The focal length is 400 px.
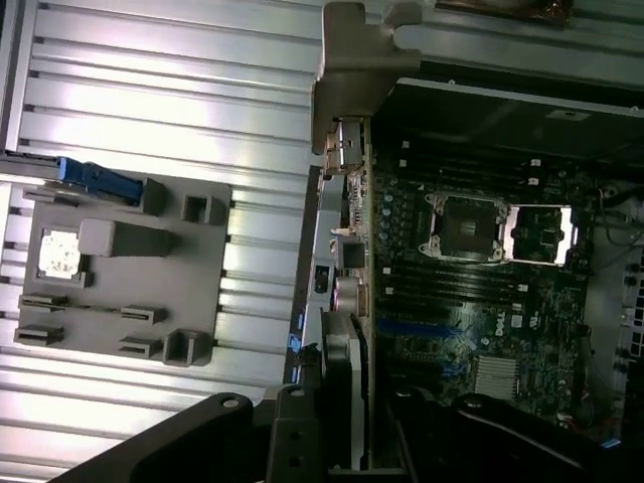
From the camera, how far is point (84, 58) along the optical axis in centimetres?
45.8

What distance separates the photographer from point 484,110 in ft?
1.101

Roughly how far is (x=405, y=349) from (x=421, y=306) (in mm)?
51

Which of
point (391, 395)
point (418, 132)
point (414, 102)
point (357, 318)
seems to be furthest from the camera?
point (418, 132)

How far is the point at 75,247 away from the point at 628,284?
62.3cm

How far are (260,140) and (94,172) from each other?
18.8 cm

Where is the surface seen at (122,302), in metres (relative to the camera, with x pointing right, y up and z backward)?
(-0.225, -0.063, -0.446)

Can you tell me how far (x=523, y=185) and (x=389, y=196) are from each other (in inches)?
5.91

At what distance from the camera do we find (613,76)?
1.498 feet

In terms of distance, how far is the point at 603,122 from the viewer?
1.055ft

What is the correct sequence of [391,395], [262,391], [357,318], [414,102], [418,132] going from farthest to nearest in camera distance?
[262,391] → [418,132] → [414,102] → [357,318] → [391,395]

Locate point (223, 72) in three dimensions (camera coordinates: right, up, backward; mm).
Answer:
(-113, 201, -457)

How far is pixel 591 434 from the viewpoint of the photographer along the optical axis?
43.2 cm

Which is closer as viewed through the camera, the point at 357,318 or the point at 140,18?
the point at 357,318

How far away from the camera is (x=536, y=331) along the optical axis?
436 millimetres

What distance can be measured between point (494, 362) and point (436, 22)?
0.395 m

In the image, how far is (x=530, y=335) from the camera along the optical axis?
0.436 meters

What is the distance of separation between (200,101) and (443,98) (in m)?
0.282

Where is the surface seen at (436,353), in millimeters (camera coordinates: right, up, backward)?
(127, -118, -435)

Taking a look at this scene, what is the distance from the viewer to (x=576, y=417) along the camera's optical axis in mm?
435

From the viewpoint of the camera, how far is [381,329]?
0.435m

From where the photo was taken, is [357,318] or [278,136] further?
[278,136]

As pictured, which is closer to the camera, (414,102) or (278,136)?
(414,102)
